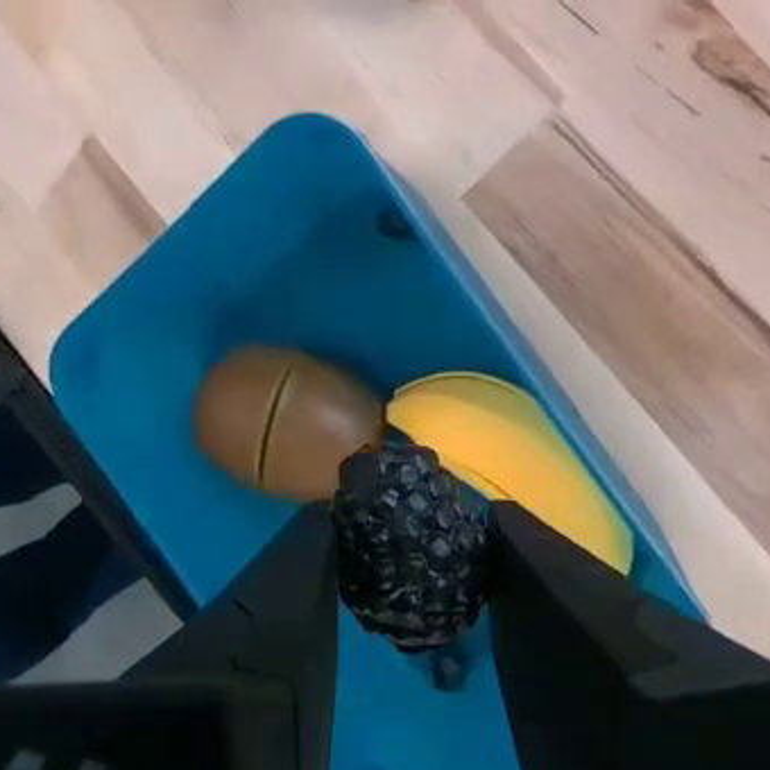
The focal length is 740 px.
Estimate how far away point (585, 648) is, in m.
0.067
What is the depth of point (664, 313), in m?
0.230
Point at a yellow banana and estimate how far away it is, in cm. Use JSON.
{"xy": [463, 411], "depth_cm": 22.7}
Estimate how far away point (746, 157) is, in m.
0.213
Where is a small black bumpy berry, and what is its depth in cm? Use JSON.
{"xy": [408, 517], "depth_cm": 9.5}
